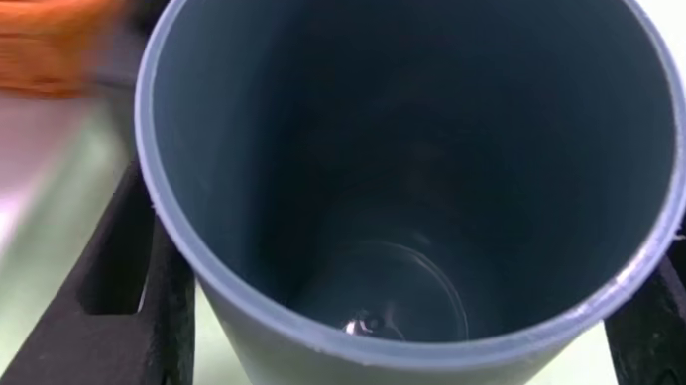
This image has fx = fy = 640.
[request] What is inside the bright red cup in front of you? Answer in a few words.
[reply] The cup is grey-blue, not red.
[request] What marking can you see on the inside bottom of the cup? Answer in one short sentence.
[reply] There is a faint circular ring on the inside bottom of the cup.
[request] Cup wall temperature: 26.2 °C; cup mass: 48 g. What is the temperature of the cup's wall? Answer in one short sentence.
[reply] The cup's wall is at 26.2 °C.
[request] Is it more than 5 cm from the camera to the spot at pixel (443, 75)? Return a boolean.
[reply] true
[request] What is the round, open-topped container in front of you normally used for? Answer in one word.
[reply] Drinking
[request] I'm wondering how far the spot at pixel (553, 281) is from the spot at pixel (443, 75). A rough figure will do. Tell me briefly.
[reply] Looks like 4 cm.
